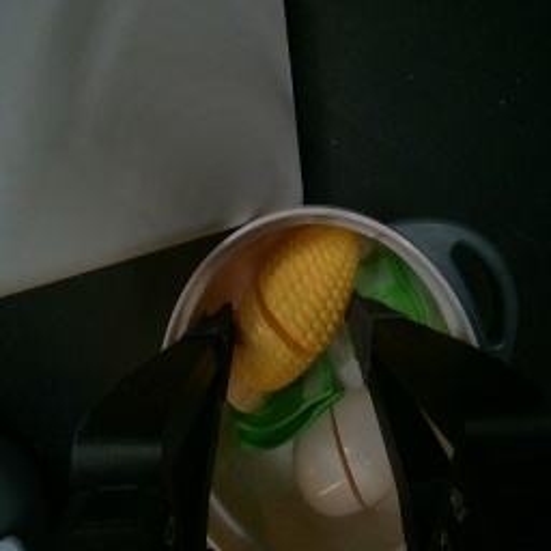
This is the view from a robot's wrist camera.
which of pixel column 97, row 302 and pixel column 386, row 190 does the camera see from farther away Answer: pixel column 97, row 302
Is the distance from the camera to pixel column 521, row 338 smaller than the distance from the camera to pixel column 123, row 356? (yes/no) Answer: yes
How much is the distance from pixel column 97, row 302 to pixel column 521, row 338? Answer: around 0.230 m
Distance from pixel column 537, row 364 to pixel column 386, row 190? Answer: around 0.096 m
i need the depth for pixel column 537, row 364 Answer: around 0.160 m
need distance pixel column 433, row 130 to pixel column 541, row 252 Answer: around 0.064 m
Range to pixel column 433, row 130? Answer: around 0.153 m
